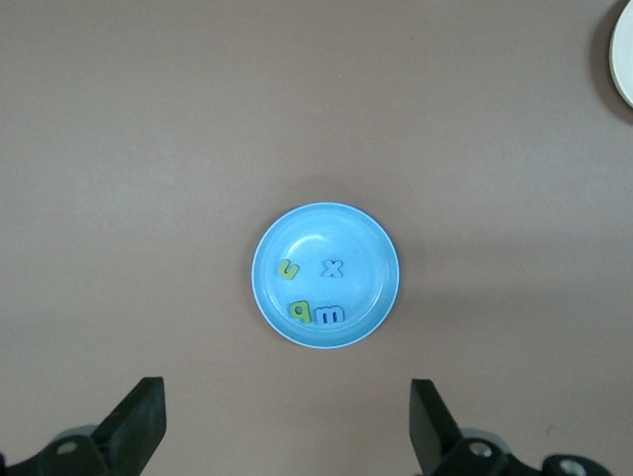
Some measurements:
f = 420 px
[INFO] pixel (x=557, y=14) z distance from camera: 583 mm
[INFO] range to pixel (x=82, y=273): 576 mm
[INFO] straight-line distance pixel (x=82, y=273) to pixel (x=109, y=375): 151 mm
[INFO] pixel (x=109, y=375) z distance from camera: 586 mm
